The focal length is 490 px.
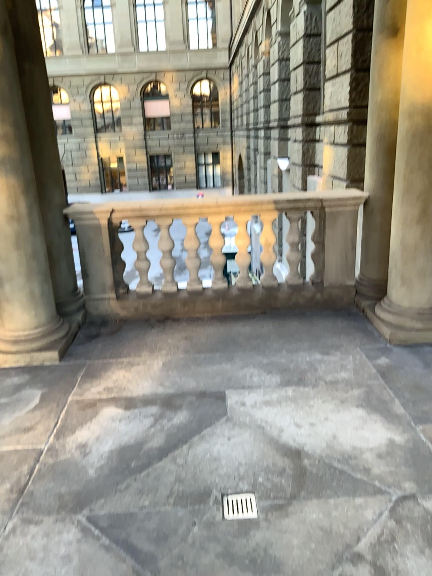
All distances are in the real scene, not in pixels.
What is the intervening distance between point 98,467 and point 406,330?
233cm

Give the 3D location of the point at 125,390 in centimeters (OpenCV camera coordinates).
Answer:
(-57, 65, 312)

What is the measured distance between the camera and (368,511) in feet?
6.72

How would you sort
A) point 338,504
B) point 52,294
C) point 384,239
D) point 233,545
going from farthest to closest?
point 384,239 → point 52,294 → point 338,504 → point 233,545

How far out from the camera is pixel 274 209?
162 inches

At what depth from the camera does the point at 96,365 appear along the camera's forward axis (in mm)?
3489

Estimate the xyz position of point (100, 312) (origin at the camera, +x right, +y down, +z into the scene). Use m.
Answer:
(-1.02, 0.22, 4.31)

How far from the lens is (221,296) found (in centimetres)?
431

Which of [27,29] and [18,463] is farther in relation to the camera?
[27,29]

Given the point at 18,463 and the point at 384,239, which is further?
the point at 384,239

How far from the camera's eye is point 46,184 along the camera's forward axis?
3.91 m

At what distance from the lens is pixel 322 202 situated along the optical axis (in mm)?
4016

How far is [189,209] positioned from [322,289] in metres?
1.35

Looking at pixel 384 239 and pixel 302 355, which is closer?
pixel 302 355

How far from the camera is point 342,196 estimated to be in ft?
13.3

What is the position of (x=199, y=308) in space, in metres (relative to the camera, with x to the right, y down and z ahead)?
(-0.15, 0.17, 4.30)

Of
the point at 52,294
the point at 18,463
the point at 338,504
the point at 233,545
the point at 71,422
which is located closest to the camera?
the point at 233,545

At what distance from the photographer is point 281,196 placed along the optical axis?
4.12 meters

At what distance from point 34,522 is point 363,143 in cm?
358

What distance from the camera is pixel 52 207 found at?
3996 millimetres

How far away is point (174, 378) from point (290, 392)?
78 centimetres

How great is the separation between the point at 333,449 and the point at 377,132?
2.71m

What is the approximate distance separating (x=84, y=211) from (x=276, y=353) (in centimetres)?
198
